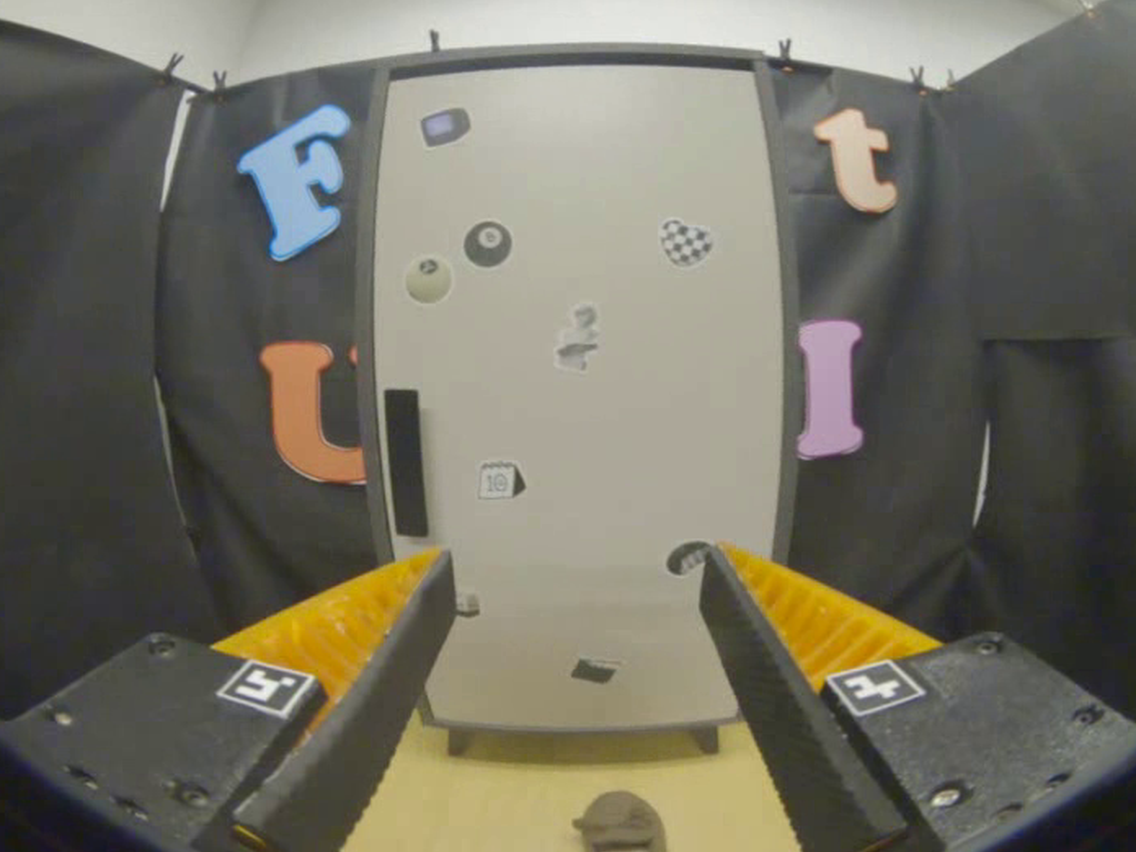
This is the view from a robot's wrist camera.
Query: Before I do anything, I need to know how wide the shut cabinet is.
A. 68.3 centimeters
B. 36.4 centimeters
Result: B
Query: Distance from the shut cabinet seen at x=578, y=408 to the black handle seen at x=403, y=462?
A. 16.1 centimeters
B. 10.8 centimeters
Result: A
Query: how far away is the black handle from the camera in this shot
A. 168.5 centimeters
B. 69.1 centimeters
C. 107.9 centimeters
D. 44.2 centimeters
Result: D
